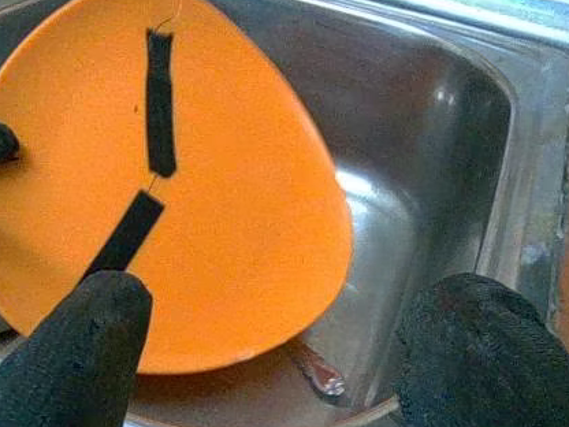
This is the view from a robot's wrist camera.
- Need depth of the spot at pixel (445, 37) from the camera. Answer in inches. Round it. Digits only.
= 16
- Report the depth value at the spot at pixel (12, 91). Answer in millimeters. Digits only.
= 285
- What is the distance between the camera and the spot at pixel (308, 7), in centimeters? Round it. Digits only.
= 45
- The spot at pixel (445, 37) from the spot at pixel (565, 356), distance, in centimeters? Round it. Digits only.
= 38
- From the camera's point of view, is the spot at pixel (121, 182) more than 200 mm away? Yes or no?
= yes
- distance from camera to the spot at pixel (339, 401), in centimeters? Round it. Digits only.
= 35
